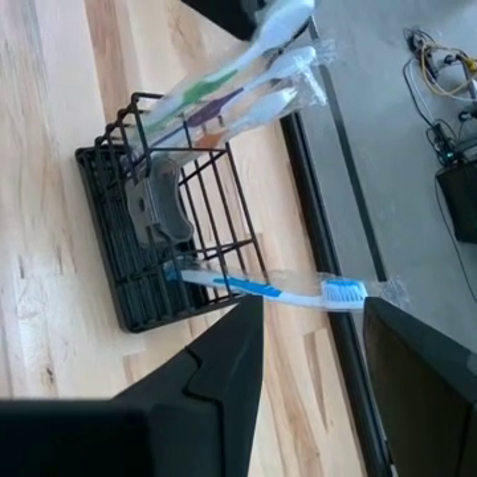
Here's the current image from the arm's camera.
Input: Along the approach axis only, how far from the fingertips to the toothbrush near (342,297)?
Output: 0.132 m
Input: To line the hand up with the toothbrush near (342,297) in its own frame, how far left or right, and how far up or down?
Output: 0.030 m to the right, 0.065 m down
